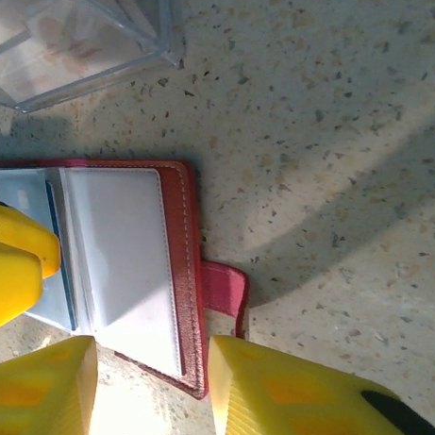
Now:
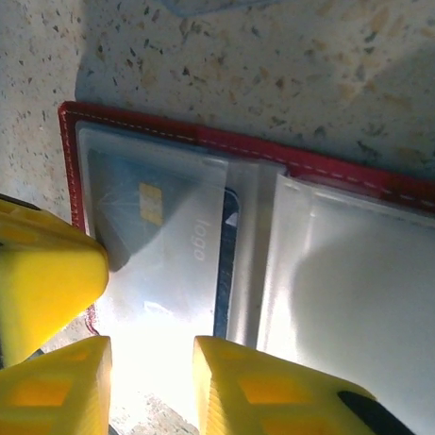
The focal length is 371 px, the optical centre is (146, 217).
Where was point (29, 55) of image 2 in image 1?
out of view
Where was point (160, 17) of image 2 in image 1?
[19, 114]
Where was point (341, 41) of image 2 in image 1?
[70, 119]
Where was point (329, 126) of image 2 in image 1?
[75, 149]
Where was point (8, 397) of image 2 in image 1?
on the gripper
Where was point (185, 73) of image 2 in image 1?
[32, 136]
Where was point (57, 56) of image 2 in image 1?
out of view
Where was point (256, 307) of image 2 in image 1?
[67, 234]
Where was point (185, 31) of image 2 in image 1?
[28, 119]
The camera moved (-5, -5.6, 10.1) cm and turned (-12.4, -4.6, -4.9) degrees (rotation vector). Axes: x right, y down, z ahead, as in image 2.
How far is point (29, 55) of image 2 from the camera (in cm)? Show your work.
In image 1: out of view, so can't triangulate
Depth ≈ 13.6 cm
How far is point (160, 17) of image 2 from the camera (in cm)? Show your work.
In image 1: (19, 114)
Lens distortion: small
With the camera's turn undone = (19, 114) rotated by (12.4, 4.6, 4.9) degrees = (55, 14)
Parallax in x = 55 − 160 = -105 px
Pixels from centre = 55 − 146 = -91 px
Depth = (focal length × move right − pixels from centre × move ahead) ÷ parallax = (371 × (-5) − (-91) × 10.1) ÷ (-105) = (-1855 − (-919.1)) ÷ (-105) = -935.9 ÷ (-105) = 8.9 cm
